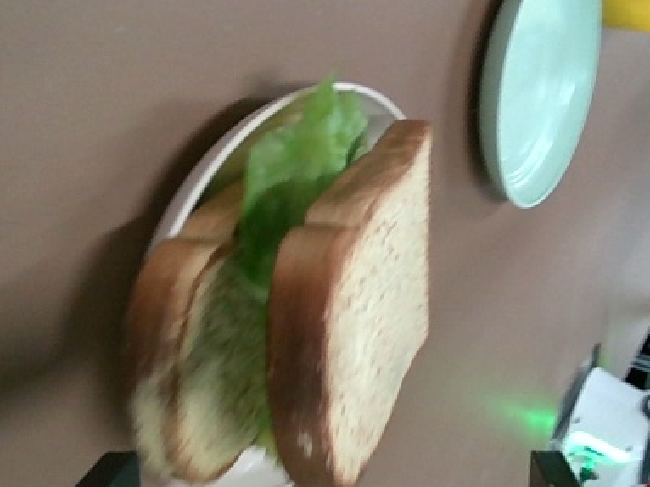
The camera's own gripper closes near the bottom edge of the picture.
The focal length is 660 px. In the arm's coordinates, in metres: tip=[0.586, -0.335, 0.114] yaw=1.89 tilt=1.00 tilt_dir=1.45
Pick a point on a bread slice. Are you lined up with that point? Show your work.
Bread slice: at (348, 301)
Going straight down, the gripper lands at: (136, 351)
Error right in the image ≈ 0.047 m
Error up in the image ≈ 0.011 m
Image right, in the arm's axes = (cos(yaw), sin(yaw)) = (cos(1.89), sin(1.89)) = (-0.314, 0.949)
Image up, in the arm's axes = (-sin(yaw), cos(yaw)) = (-0.949, -0.314)
Move = error right · image right + error up · image up = 0.047 · (-0.314, 0.949) + 0.011 · (-0.949, -0.314) = (-0.025, 0.041) m
Target = tip + move = (0.586, -0.335) + (-0.025, 0.041) = (0.561, -0.294) m
Length of the move = √((-0.025)² + 0.041²) = 0.048 m
Lined up (within 0.02 m)? 0.048 ≥ 0.02, so no
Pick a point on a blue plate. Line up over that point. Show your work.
Blue plate: at (540, 63)
Going straight down, the gripper lands at: (136, 351)
Error right in the image ≈ 0.411 m
Error up in the image ≈ 0.003 m
Image right, in the arm's axes = (cos(yaw), sin(yaw)) = (cos(1.89), sin(1.89)) = (-0.314, 0.949)
Image up, in the arm's axes = (-sin(yaw), cos(yaw)) = (-0.949, -0.314)
Move = error right · image right + error up · image up = 0.411 · (-0.314, 0.949) + 0.003 · (-0.949, -0.314) = (-0.132, 0.389) m
Target = tip + move = (0.586, -0.335) + (-0.132, 0.389) = (0.454, 0.054) m
Length of the move = √((-0.132)² + 0.389²) = 0.411 m
Already lined up (within 0.02 m)? 0.411 ≥ 0.02, so no
